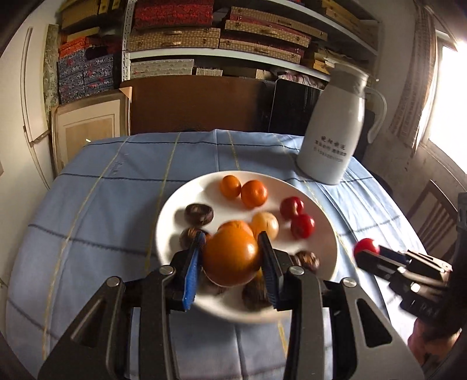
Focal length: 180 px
Prompt: In image terms, which way, left or right, should the gripper shift to go from the orange fruit seen at 253,191 over to the tall white thermos jug seen at 333,132?
Response: Right.

Prompt: If the photo is rotated 90 degrees clockwise, which ends up farther left: the tall white thermos jug seen at 333,132 or the orange fruit seen at 253,191?
Response: The orange fruit.

